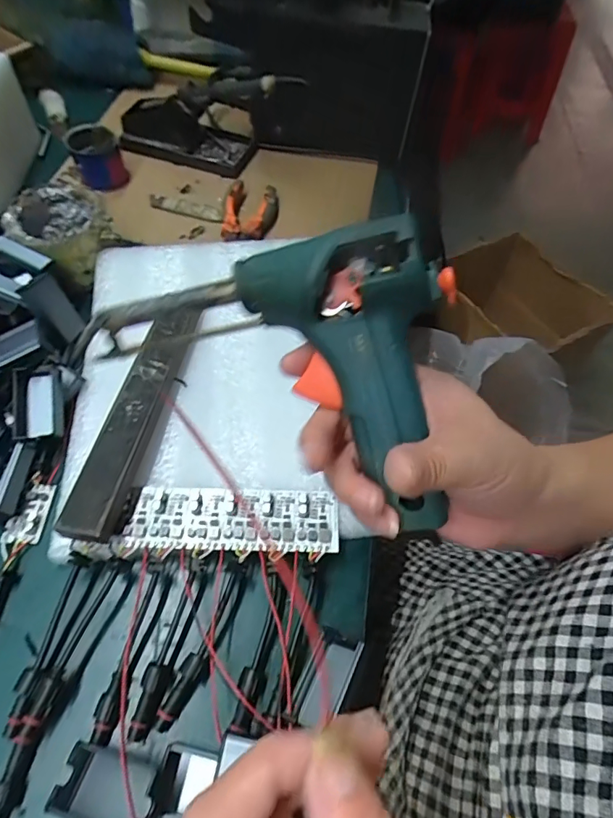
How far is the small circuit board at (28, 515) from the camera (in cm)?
31.1
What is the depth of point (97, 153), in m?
0.456
